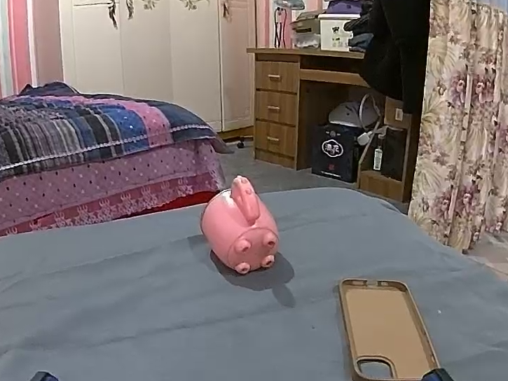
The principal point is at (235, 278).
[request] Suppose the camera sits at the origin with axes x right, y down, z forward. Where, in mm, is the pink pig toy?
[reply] [5, -18, 444]
